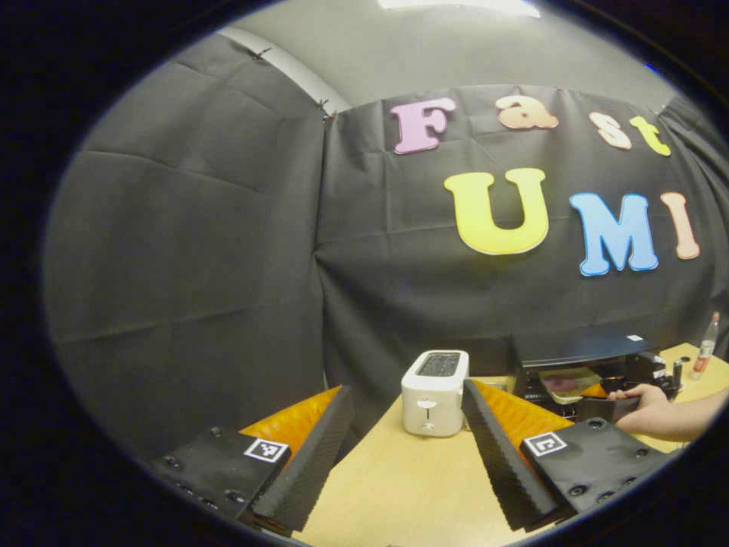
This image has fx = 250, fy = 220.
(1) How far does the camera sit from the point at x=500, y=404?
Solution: 95 mm.
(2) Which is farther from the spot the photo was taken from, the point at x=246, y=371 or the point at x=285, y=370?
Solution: The point at x=285, y=370.
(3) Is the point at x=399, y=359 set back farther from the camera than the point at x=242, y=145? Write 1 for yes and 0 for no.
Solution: 1
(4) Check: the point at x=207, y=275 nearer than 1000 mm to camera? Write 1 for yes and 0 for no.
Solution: 1
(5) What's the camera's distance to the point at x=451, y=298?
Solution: 741 mm.
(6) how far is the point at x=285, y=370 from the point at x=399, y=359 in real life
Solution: 407 mm.
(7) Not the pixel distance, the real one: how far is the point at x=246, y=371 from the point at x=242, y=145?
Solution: 770 mm.
